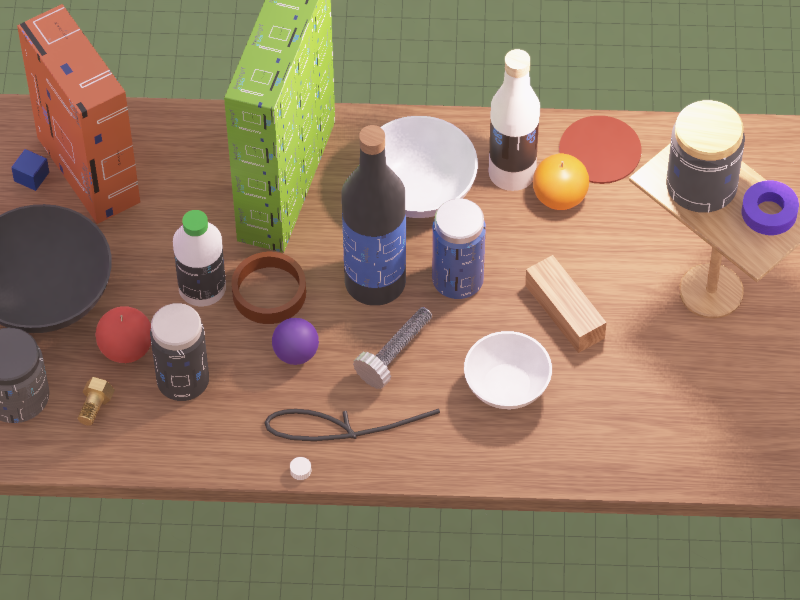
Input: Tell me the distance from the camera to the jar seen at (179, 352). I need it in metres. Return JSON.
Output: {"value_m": 3.47}
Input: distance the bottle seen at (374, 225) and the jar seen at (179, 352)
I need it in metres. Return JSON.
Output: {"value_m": 0.27}
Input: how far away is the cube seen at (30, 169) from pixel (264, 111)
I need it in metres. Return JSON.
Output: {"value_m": 0.41}
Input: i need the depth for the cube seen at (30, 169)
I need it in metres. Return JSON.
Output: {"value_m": 3.71}
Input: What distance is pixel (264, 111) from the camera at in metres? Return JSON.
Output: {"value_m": 3.44}
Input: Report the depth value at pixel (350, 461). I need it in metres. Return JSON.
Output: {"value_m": 3.51}
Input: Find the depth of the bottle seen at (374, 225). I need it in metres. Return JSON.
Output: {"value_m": 3.49}
